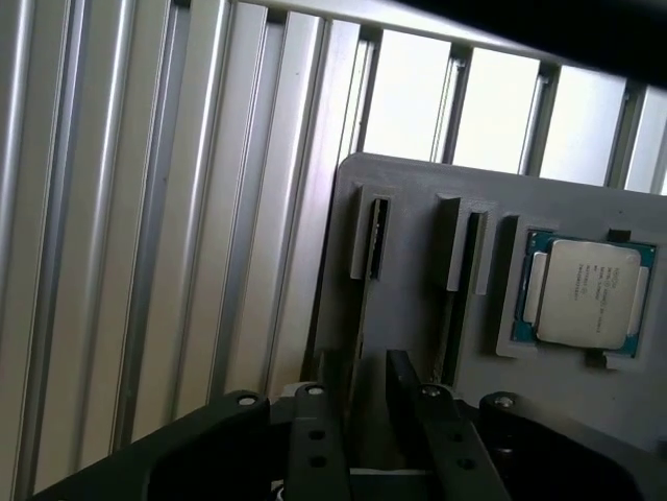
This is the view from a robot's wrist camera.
Seen from the camera, the square silver processor chip seen at (590, 291) lies at a depth of 6.4 inches.
The z-distance from the camera to the holder seen at (418, 198) is 6.9 inches.
As the crow flies, the holder seen at (418, 198) to the square silver processor chip seen at (590, 291) is 3.1 inches.
The camera depth at pixel (195, 163) is 6.9 inches.
In this image, the depth of pixel (199, 316) is roughly 7.1 inches.
From the viewpoint of this photo, pixel (241, 415) is 3.8 inches away.
Pixel (540, 360) and pixel (195, 163) sit about 6.8 inches from each other.
Going straight from pixel (46, 75) to pixel (253, 113) covers 3.5 inches.
